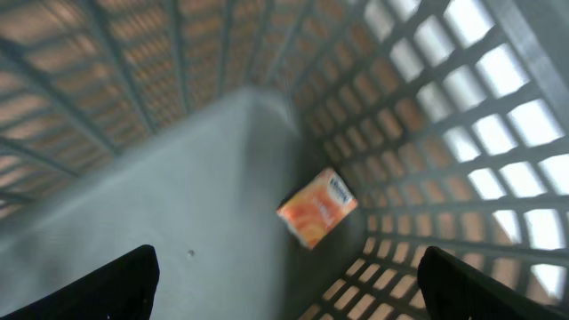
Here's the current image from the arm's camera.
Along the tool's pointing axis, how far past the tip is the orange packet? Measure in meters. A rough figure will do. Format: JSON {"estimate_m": 0.17}
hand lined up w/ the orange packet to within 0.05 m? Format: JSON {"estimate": false}
